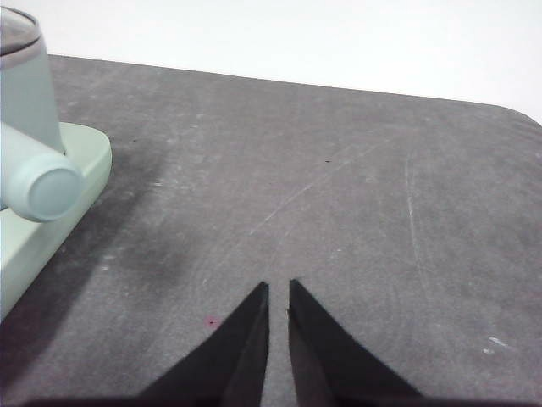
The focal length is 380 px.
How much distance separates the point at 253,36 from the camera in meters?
0.643

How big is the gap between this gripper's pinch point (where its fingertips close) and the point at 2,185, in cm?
12.4

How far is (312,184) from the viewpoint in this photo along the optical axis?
404 millimetres

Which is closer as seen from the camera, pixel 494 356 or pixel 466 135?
pixel 494 356

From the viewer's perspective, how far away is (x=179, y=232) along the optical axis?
0.316 meters

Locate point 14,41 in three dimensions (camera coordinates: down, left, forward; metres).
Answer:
(-0.090, 0.147, 0.212)

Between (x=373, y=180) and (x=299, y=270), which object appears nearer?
(x=299, y=270)

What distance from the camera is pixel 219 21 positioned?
632 millimetres

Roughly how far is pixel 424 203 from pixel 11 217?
0.353 m

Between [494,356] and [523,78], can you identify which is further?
[523,78]

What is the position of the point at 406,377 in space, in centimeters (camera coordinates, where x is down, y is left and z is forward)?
(10.6, -7.8, 23.2)

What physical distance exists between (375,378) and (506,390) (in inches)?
8.58

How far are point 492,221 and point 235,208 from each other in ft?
0.837

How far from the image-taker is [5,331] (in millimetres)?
225

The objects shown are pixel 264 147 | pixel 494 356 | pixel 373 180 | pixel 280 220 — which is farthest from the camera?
pixel 264 147

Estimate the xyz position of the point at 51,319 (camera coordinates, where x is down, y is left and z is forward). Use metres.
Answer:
(0.072, 0.140, 0.236)

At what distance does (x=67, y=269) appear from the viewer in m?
0.270

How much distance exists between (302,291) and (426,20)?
0.642 m

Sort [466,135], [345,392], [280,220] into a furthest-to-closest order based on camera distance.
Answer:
[466,135]
[280,220]
[345,392]

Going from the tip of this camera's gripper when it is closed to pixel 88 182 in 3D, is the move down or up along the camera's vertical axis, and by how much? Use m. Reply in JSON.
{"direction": "up", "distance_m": 0.044}

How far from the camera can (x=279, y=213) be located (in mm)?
354

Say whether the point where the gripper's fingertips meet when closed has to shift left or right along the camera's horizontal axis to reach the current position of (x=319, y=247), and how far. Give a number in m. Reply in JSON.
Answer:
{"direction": "right", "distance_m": 0.034}

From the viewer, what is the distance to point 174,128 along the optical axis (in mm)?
476

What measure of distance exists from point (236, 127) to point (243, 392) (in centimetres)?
44.4

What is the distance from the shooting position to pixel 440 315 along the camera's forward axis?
274mm

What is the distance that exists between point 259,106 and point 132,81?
203 millimetres

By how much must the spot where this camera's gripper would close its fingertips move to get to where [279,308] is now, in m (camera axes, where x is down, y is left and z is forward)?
(0.043, 0.000, 0.140)
